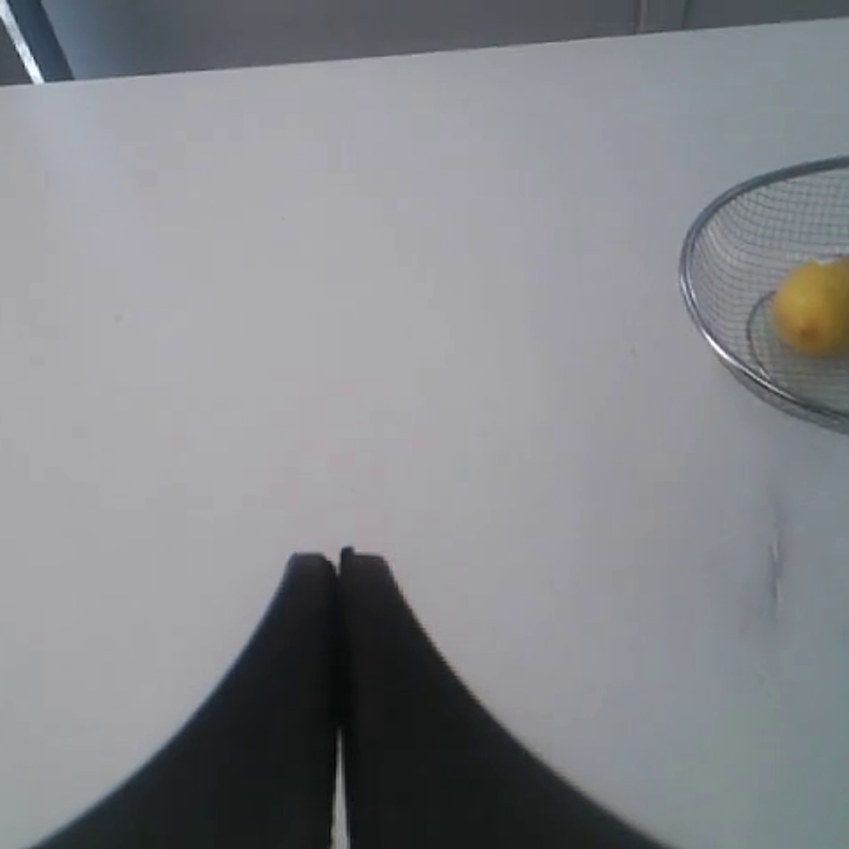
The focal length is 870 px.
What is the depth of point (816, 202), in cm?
58.9
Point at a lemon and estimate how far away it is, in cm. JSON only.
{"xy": [826, 306], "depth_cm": 49.8}
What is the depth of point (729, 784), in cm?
41.8
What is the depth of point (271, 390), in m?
0.589
